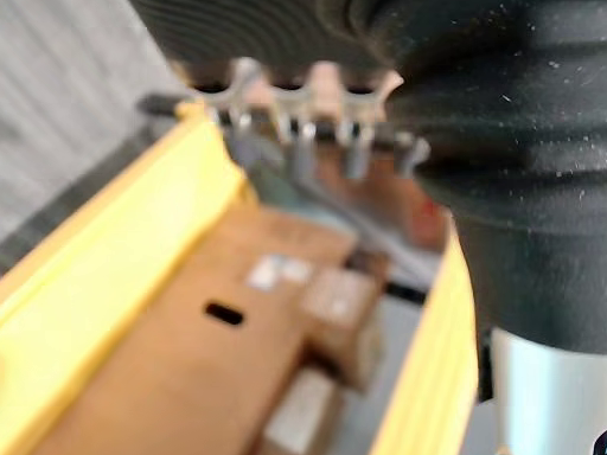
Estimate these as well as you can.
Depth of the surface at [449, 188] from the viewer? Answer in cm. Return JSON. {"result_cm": 6.2}
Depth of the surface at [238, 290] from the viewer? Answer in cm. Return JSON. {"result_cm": 58.5}
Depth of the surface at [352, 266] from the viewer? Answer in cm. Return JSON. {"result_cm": 59.6}
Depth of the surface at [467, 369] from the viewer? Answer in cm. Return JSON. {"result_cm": 28.7}
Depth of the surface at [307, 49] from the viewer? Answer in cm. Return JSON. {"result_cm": 9.1}
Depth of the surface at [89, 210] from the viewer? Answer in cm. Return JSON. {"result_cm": 54.3}
